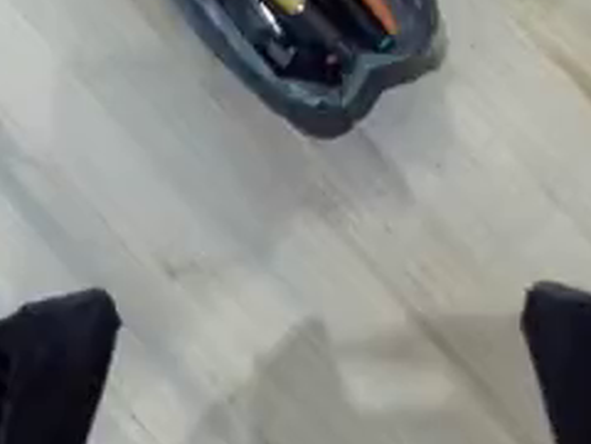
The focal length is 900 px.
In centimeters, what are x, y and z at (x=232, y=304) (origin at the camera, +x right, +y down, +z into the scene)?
(-3.1, 4.2, 45.2)

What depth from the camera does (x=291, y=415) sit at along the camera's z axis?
17.53 inches

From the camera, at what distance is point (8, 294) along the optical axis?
46.4 cm

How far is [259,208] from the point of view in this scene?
45.3cm

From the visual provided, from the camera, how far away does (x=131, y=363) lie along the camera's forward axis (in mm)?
455

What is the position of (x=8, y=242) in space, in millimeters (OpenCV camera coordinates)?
(-147, 11, 466)

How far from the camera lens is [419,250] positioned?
0.443 meters

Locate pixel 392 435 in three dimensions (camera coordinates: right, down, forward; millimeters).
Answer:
(48, 105, 439)

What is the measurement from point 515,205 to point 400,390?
0.107 m

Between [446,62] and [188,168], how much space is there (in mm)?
139

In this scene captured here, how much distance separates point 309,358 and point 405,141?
118 mm

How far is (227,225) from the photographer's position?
454 mm

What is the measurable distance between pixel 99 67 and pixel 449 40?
6.99 inches

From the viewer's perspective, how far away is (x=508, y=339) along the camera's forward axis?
0.436 meters

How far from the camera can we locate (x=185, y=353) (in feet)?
1.486

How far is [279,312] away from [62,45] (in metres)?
0.177

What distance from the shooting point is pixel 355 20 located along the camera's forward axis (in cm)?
42.4

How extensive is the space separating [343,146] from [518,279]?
0.108 metres
